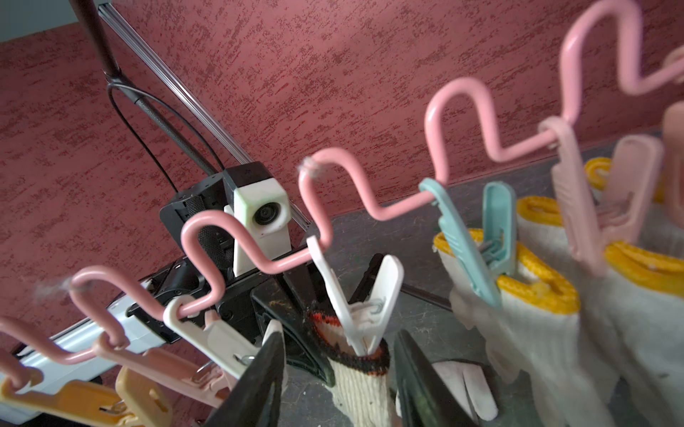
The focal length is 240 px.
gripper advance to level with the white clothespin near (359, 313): 1.0 inches
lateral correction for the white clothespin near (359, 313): Right
